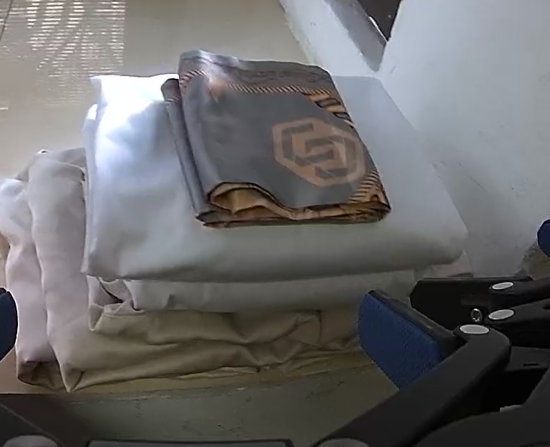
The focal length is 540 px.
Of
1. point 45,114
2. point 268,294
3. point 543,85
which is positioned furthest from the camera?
point 45,114

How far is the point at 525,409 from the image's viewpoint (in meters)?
0.07

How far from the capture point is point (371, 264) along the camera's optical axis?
1.123ft

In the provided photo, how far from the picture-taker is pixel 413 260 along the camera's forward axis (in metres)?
0.35

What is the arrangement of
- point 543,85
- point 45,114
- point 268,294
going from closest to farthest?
1. point 268,294
2. point 543,85
3. point 45,114

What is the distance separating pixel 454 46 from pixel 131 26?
0.60 metres

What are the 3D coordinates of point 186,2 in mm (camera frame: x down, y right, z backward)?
(-448, -173, -1010)

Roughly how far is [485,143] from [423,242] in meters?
0.25

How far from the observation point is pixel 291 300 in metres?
0.35

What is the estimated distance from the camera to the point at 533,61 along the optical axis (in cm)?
45.6

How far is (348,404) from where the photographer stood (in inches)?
15.83

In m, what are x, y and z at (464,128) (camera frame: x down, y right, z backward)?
(-0.102, 0.216, -0.572)

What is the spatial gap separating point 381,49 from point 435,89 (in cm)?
21.2

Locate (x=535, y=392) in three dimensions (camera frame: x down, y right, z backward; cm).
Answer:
(2.8, 4.3, -7.6)

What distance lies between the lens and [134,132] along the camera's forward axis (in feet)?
1.30

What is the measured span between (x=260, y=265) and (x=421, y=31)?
0.45 m

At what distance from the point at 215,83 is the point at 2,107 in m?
0.46

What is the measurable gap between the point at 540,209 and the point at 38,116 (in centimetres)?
64.8

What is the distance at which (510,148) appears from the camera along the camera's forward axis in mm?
503

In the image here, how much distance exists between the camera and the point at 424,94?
637 millimetres

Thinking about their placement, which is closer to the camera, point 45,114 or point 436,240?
point 436,240
